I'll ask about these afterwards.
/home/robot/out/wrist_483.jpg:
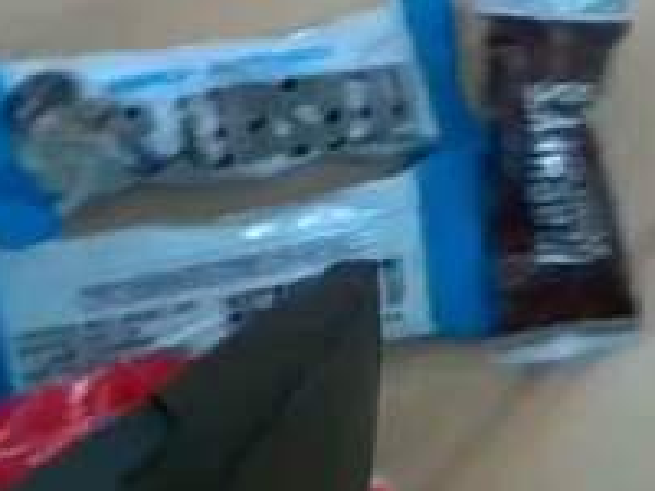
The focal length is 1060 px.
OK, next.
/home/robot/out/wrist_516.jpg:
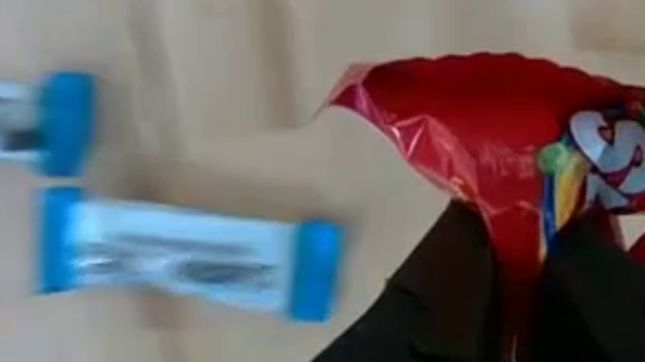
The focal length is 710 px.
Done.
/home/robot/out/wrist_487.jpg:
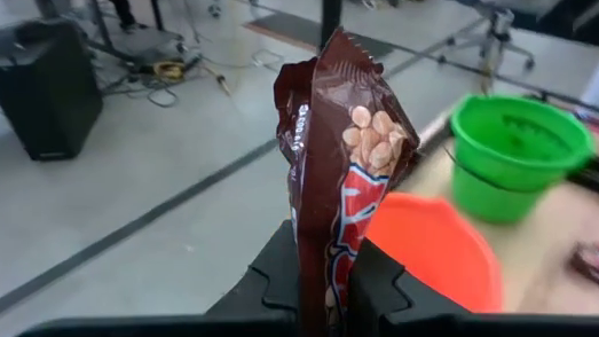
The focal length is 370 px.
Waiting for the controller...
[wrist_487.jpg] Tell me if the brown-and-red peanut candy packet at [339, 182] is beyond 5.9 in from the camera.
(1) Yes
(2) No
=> (2)
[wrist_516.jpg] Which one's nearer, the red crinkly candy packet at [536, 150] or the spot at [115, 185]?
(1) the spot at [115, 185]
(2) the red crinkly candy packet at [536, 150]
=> (2)
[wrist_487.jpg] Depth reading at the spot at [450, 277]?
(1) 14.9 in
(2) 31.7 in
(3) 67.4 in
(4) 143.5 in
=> (1)
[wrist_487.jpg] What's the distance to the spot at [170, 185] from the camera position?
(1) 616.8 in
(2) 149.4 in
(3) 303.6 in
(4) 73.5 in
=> (4)
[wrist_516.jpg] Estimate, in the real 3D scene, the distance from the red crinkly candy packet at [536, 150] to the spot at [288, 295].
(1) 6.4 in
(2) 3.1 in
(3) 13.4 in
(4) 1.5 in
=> (1)
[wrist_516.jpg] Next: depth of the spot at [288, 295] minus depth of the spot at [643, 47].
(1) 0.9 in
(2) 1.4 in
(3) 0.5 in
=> (2)
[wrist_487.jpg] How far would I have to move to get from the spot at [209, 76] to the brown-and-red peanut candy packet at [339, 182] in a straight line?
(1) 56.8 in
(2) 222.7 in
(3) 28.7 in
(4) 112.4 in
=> (4)
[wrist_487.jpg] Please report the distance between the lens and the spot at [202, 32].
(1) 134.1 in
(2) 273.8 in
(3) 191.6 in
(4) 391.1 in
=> (1)
